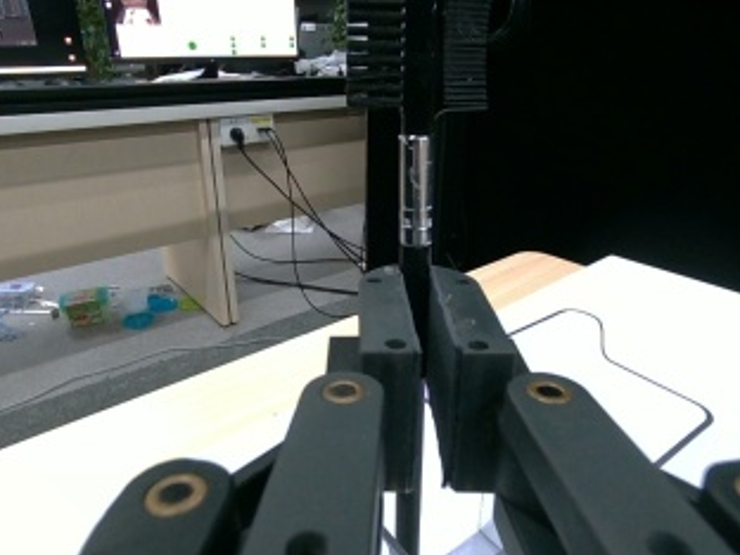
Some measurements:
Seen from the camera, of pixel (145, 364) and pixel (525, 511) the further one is pixel (145, 364).
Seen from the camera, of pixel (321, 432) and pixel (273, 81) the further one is pixel (273, 81).
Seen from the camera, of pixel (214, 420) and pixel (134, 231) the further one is pixel (134, 231).
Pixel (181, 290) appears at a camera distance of 194.2 centimeters.
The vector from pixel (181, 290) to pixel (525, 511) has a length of 200.9 centimeters.
